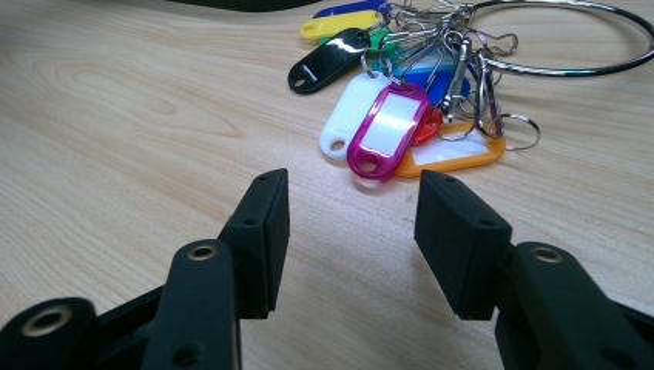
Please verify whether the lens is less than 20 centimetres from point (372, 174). Yes
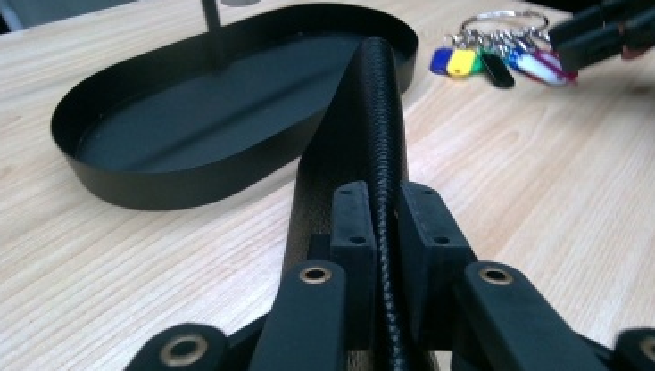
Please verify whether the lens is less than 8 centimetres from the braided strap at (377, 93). No
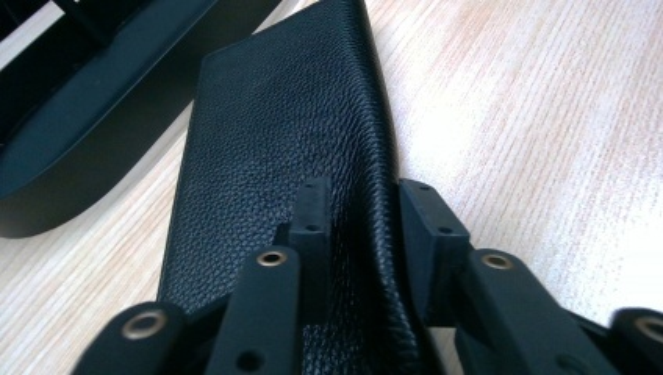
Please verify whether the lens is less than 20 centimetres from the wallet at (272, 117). Yes
